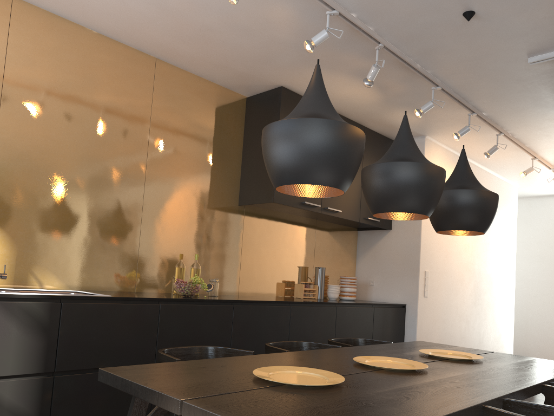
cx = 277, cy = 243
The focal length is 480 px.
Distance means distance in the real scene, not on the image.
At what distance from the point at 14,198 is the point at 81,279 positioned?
713 mm

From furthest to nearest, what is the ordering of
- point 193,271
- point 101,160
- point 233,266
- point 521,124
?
point 521,124 > point 233,266 > point 193,271 > point 101,160

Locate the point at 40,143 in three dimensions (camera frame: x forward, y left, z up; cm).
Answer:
(325, 161, 68)

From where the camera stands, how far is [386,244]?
5.60 m

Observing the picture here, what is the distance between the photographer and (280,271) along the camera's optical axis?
16.1 ft

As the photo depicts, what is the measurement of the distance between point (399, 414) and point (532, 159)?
5453mm

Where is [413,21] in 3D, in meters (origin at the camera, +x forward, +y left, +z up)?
(3.11, -0.89, 1.45)

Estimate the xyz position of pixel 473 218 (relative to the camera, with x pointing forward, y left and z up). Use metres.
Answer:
(2.72, -1.11, 0.14)

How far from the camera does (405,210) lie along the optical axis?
2.25 meters

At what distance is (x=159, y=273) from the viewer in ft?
12.8

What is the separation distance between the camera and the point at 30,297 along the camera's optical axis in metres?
2.55

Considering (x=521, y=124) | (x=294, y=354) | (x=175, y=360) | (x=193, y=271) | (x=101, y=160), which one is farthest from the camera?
(x=521, y=124)

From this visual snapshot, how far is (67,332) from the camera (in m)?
2.69

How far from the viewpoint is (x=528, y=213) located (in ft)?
27.3

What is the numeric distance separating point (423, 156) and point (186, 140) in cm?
237

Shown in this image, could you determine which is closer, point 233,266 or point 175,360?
point 175,360

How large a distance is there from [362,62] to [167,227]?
80.4 inches

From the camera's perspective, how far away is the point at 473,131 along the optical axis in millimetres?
5139

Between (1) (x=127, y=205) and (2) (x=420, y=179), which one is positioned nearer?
(2) (x=420, y=179)

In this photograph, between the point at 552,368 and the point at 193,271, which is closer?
the point at 552,368

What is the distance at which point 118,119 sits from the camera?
3.66 metres

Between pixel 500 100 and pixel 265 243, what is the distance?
251 cm

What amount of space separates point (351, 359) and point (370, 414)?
1035 millimetres
